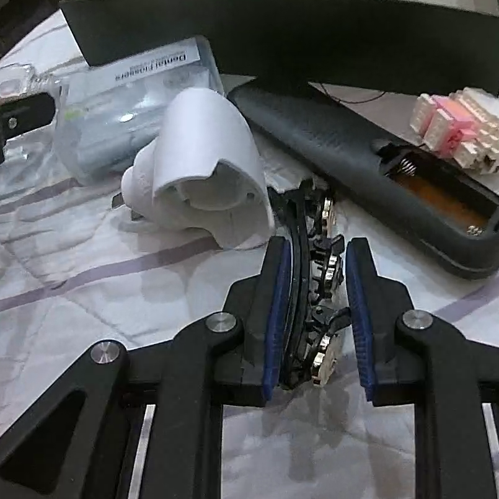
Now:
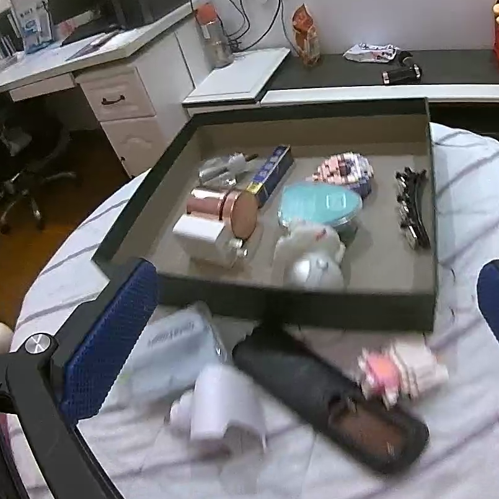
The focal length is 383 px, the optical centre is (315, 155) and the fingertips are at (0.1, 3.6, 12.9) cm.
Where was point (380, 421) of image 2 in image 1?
[448, 198]
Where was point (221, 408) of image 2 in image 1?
[208, 141]
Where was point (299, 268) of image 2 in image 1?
out of view
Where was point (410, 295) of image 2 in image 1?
[490, 17]
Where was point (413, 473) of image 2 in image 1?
out of view
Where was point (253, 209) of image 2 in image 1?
out of view
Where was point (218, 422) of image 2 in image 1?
[201, 159]
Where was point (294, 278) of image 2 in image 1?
out of view
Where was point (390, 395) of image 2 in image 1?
[468, 146]
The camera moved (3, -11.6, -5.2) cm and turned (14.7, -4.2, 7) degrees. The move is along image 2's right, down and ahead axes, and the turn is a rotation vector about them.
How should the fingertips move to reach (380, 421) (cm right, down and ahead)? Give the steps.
Same point in image 1: (448, 198)
Lens distortion: too large to triangulate
Estimated depth ≈ 18.4 cm
Right of the camera ≈ 3.8 cm
Down from the camera ≈ 15.7 cm
From the fingertips = (right, down, depth) - fingertips = (3.8, 15.7, 18.4) - (0.1, 3.6, 12.9) = (3.7, 12.1, 5.5) cm
Is that point where the fingertips would close? no
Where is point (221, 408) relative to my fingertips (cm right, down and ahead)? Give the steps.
Same point in image 1: (208, 141)
Lens distortion: too large to triangulate
Estimated depth ≈ 18.2 cm
Right of the camera ≈ -5.4 cm
Down from the camera ≈ 14.7 cm
From the fingertips = (right, down, depth) - fingertips = (-5.4, 14.7, 18.2) - (0.1, 3.6, 12.9) = (-5.5, 11.1, 5.3) cm
Is that point where the fingertips would close? no
